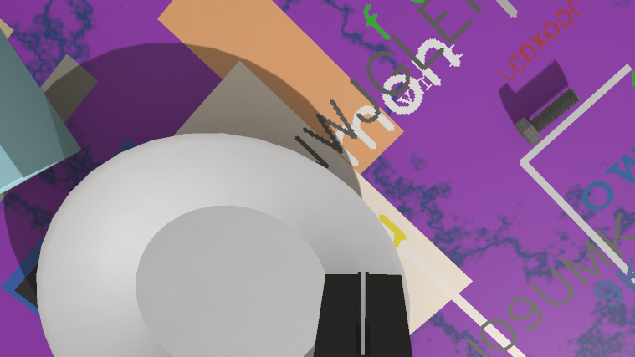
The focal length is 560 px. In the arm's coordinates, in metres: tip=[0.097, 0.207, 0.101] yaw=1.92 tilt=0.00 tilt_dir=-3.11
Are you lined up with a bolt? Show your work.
Bolt: pixel (546, 117)
Where the gripper would land: (363, 154)
Gap right in the picture ≈ 0.065 m
Gap up in the picture ≈ 0.016 m
Picture right, in the arm's axes = (cos(yaw), sin(yaw)) = (cos(1.92), sin(1.92)) = (-0.342, 0.940)
Picture up, in the arm's axes = (-sin(yaw), cos(yaw)) = (-0.940, -0.342)
Move = gap right × picture right + gap up × picture up = 0.065 × (-0.342, 0.940) + 0.016 × (-0.940, -0.342) = (-0.037, 0.056) m
Target = tip + move = (0.097, 0.207) + (-0.037, 0.056) = (0.060, 0.263) m
Distance to move = √((-0.037)² + 0.056²) = 0.067 m
Lined up (within 0.02 m)? 0.067 ≥ 0.02, so no
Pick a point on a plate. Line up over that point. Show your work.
Plate: pixel (198, 262)
Where the gripper would land: (363, 154)
Gap right in the picture ≈ -0.065 m
Gap up in the picture ≈ -0.043 m
Picture right, in the arm's axes = (cos(yaw), sin(yaw)) = (cos(1.92), sin(1.92)) = (-0.342, 0.940)
Picture up, in the arm's axes = (-sin(yaw), cos(yaw)) = (-0.940, -0.342)
Move = gap right × picture right + gap up × picture up = -0.065 × (-0.342, 0.940) + (-0.043) × (-0.940, -0.342) = (0.063, -0.046) m
Target = tip + move = (0.097, 0.207) + (0.063, -0.046) = (0.160, 0.161) m
Distance to move = √(0.063² + (-0.046)²) = 0.078 m
Lined up before the move (within 0.02 m)? 0.078 ≥ 0.02, so no
